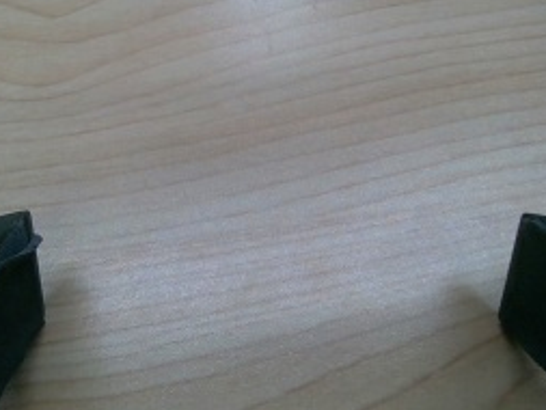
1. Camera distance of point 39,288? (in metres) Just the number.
0.080
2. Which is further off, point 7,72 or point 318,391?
point 7,72
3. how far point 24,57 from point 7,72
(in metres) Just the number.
0.006
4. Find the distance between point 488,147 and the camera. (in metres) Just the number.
0.121
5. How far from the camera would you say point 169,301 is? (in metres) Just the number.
0.097
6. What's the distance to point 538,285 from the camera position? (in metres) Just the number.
0.080
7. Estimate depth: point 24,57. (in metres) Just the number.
0.122
